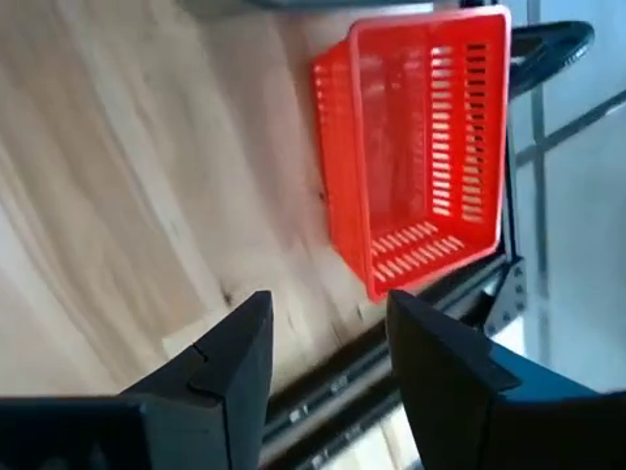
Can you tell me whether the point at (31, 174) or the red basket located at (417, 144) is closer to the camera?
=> point at (31, 174)
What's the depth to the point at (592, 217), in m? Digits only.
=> 2.33
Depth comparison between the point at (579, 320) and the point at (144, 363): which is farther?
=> point at (579, 320)
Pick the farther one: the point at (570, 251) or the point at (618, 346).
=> point at (618, 346)
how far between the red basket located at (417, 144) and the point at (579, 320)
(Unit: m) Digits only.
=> 2.80
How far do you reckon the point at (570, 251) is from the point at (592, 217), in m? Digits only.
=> 0.22
